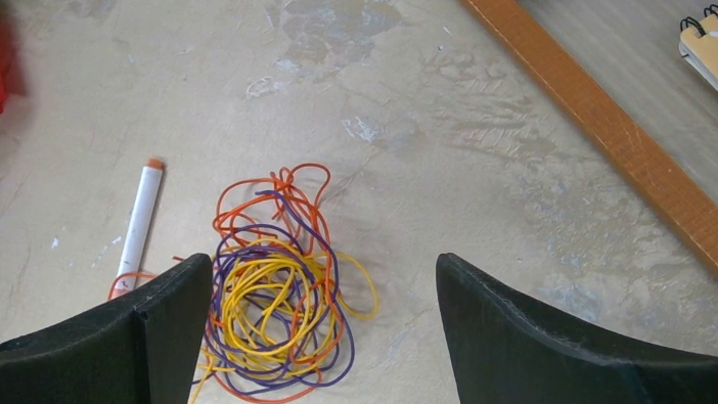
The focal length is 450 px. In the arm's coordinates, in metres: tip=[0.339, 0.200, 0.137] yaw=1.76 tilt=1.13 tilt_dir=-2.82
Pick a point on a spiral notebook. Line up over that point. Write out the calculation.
Spiral notebook: at (715, 36)
Going straight down, the gripper lands at: (377, 284)
Offset right in the picture: about 0.176 m
Offset up in the picture: about 0.118 m
Picture right, in the arm's axes = (cos(yaw), sin(yaw)) = (cos(1.76), sin(1.76)) = (-0.188, 0.982)
Picture up, in the arm's axes = (-sin(yaw), cos(yaw)) = (-0.982, -0.188)
Move = offset right * picture right + offset up * picture up = 0.176 * (-0.188, 0.982) + 0.118 * (-0.982, -0.188) = (-0.149, 0.151) m
New position = tip + move = (0.339, 0.200) + (-0.149, 0.151) = (0.190, 0.351) m
Length of the move = sqrt((-0.149)^2 + 0.151^2) = 0.212 m
Lined up already (within 0.02 m)? 0.212 >= 0.02, so no
